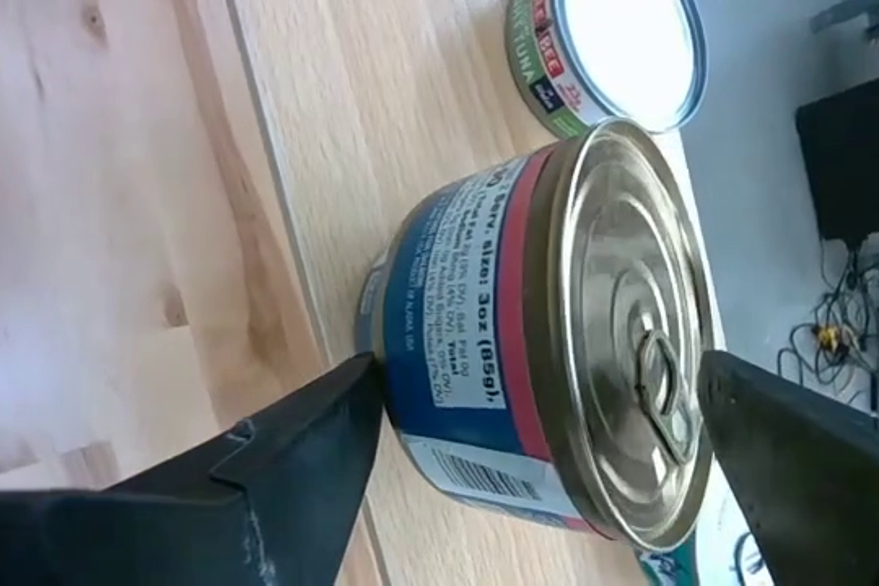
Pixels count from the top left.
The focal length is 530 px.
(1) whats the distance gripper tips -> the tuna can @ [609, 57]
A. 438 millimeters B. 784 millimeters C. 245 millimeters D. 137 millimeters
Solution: D
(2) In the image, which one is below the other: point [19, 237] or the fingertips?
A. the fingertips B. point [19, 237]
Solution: A
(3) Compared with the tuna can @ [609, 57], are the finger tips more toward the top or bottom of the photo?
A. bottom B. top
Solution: A
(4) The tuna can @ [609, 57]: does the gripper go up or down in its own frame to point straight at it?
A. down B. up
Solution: B
